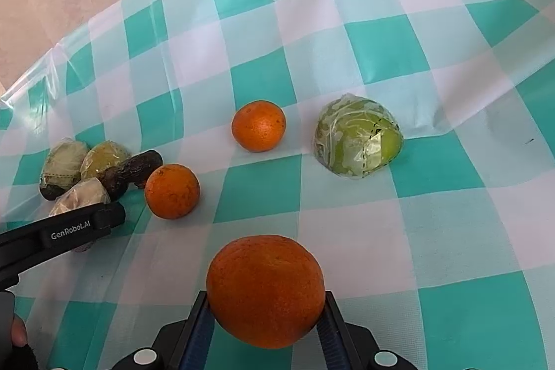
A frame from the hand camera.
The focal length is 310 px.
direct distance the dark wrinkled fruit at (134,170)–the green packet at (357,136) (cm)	17.9
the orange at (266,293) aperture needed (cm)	4.3
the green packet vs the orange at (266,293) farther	green packet
